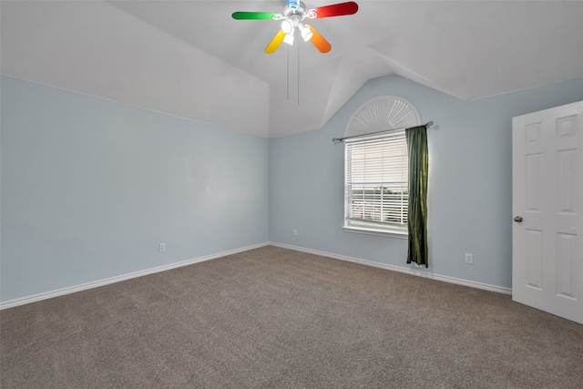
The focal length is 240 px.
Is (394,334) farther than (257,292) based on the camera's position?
No

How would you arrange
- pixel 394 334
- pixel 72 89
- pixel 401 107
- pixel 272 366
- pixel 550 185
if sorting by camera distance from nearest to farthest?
pixel 272 366
pixel 394 334
pixel 550 185
pixel 72 89
pixel 401 107

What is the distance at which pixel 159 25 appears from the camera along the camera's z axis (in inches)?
103

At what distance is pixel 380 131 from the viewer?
368cm

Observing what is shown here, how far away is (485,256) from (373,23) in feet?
9.84

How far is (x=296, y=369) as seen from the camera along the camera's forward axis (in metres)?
1.62

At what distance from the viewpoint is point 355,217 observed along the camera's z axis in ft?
13.5

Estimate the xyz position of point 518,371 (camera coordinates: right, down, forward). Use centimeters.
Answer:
(151, 117, 158)

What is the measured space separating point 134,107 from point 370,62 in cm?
334

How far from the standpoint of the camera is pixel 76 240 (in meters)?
2.88

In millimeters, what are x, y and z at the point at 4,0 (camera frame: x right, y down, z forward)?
(-2447, -1652, 2035)

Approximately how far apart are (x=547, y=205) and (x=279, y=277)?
10.1 feet

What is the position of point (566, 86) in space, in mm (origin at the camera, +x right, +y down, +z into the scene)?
(2873, -1134, 2500)

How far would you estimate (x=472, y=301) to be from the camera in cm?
259

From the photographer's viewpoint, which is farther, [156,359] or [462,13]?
[462,13]

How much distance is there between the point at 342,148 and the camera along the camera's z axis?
421 centimetres

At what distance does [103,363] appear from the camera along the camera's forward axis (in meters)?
1.66

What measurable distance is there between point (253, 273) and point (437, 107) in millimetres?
3450

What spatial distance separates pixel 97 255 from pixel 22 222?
2.61 feet

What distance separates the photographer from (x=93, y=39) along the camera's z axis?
8.27ft

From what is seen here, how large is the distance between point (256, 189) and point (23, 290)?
3.50m

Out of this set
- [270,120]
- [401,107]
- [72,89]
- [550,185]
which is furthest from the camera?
[270,120]

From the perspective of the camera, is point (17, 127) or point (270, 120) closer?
point (17, 127)
